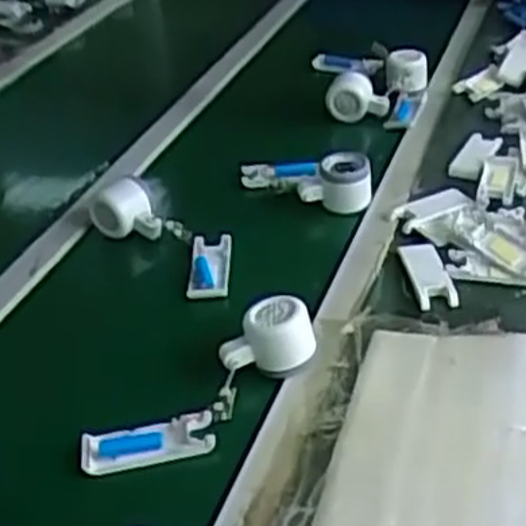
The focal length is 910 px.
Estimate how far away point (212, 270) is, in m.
0.935
